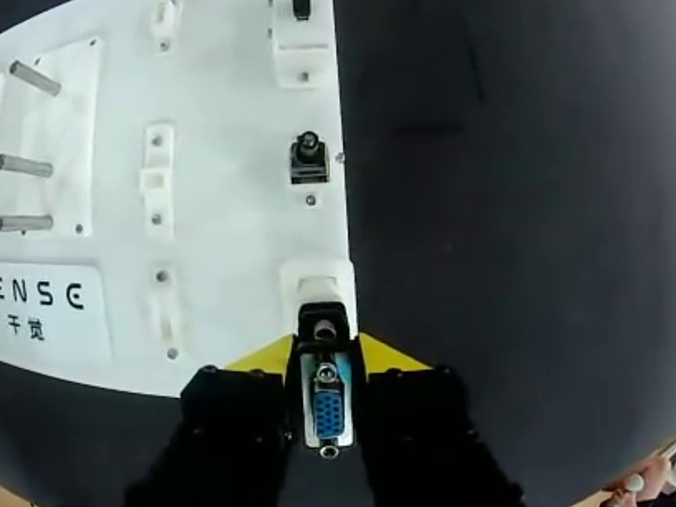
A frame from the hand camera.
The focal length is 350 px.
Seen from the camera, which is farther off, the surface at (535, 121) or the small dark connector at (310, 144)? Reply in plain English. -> I'd go with the surface at (535, 121).
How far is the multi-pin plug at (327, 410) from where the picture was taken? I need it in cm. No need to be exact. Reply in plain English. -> It's 11 cm away.
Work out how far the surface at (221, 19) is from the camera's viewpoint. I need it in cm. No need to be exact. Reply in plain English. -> Its depth is about 15 cm.
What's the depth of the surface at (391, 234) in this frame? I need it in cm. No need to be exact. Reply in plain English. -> Approximately 18 cm.
